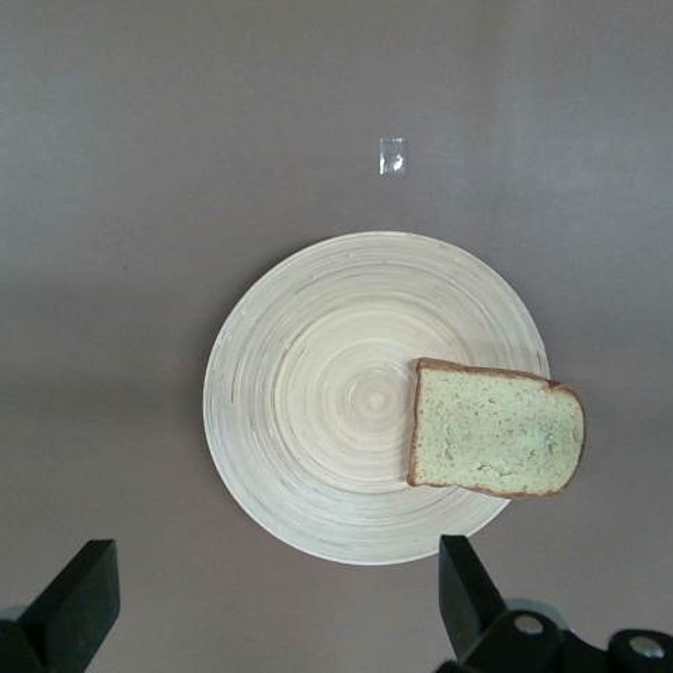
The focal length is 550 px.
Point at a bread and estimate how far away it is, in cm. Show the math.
Position in the image: (497, 431)
Edges: (415, 421), (583, 443)
Apparent size = √((583 − 415)² + (443 − 421)²) = 169 px
Physical size ≈ 13.9 cm
Depth = focal length × physical size / apparent size = 550 × 13.9 / 169 = 45.2 cm
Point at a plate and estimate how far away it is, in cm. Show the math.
Position in the image: (309, 375)
Edges: (317, 556), (421, 236)
Apparent size = √((421 − 317)² + (556 − 236)²) = 336 px
Physical size ≈ 29.6 cm
Depth = focal length × physical size / apparent size = 550 × 29.6 / 336 = 48.5 cm
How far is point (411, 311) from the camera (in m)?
0.471
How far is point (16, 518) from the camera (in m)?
0.512
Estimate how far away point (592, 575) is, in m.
0.548
